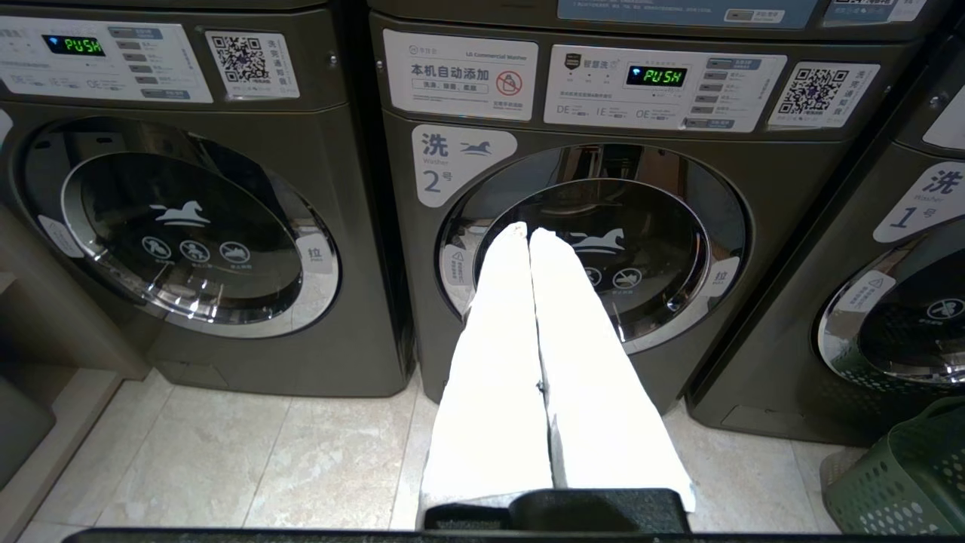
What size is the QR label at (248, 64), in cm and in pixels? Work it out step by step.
True span ≈ 9.6 cm
Edge pixels: (217, 65), (291, 63)
Span in pixels = √((291 − 217)² + (65 − 63)²) = 74 px
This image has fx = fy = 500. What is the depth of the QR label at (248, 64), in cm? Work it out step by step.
Depth = focal length × true span / span in pixels = 500 × 9.6 / 74 = 64.9 cm
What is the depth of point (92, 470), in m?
1.210
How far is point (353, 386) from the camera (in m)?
1.268
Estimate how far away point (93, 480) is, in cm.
119.2
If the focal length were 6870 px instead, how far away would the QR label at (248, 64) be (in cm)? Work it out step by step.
Depth = focal length × true span / span in pixels = 6870 × 9.6 / 74 = 891.2 cm
